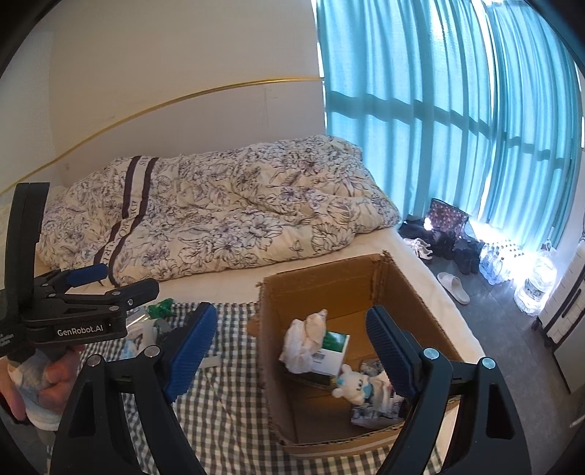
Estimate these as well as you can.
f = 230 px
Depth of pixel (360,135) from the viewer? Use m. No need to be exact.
1.26 metres
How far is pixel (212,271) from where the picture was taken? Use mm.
623 millimetres
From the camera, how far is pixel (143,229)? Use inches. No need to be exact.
29 inches
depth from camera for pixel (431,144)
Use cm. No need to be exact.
129 centimetres
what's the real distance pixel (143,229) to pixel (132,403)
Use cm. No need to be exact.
64 centimetres
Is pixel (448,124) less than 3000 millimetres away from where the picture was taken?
yes
